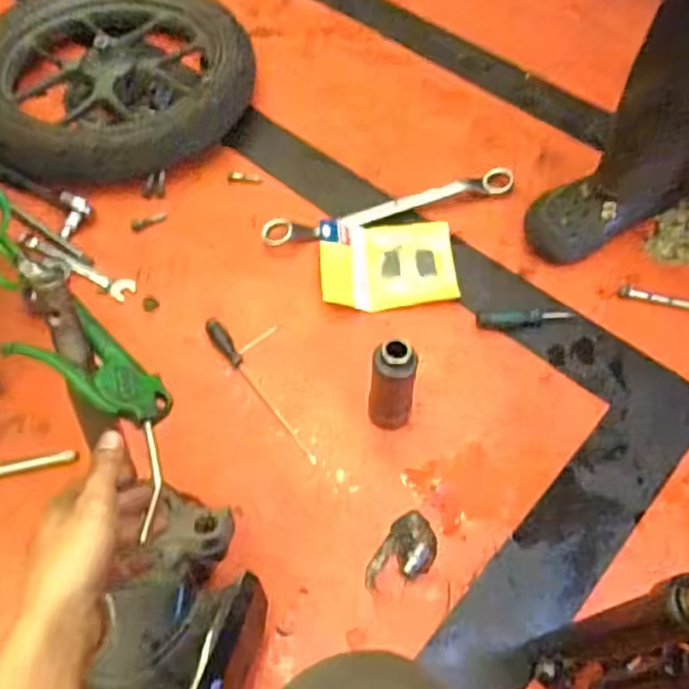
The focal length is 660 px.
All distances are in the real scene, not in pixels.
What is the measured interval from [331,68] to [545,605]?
1.035 m

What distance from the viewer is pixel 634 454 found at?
0.829 meters

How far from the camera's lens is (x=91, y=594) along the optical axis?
0.392 meters

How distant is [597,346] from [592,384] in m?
0.059

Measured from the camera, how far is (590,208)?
0.984 metres

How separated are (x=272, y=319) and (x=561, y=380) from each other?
0.403m

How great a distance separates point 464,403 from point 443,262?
9.53 inches

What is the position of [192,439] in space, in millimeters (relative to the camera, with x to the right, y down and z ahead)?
(-189, 119, 826)

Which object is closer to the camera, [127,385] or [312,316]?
[127,385]

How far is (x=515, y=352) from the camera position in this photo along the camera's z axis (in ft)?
2.994

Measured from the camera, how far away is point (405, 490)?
2.627 feet

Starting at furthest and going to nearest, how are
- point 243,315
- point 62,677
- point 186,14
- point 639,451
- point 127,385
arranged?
point 186,14, point 243,315, point 639,451, point 127,385, point 62,677

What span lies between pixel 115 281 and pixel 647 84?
31.77 inches

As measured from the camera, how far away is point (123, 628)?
617mm

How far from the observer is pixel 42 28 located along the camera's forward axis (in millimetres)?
1215

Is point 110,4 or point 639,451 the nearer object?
point 639,451

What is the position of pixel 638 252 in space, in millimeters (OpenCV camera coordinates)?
(452, -142, 1020)

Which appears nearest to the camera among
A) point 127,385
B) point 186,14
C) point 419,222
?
point 127,385

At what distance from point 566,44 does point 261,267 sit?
803 mm

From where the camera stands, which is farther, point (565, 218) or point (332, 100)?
point (332, 100)

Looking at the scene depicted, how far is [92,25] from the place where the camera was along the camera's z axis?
4.093 feet

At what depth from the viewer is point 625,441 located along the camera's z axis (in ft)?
2.741

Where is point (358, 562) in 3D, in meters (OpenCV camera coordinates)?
(0.016, 0.248, 0.752)
